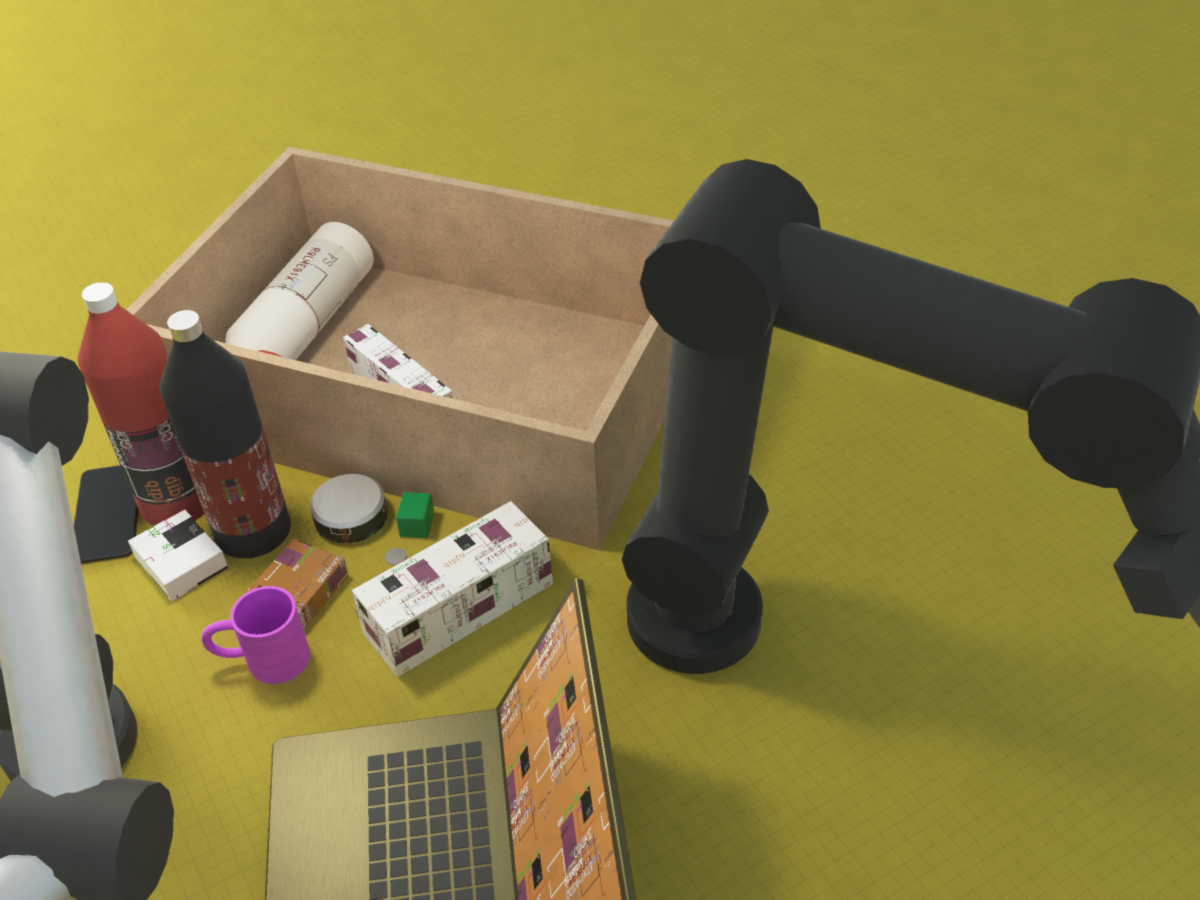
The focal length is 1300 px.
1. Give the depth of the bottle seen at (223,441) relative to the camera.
1.4 m
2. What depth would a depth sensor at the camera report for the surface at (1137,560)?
1.0 m
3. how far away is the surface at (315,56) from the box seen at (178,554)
1.2 m
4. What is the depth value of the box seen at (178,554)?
1.4 m
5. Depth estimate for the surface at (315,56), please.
2.3 m
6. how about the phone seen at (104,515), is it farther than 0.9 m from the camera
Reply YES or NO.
YES
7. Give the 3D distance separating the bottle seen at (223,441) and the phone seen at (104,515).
0.3 m
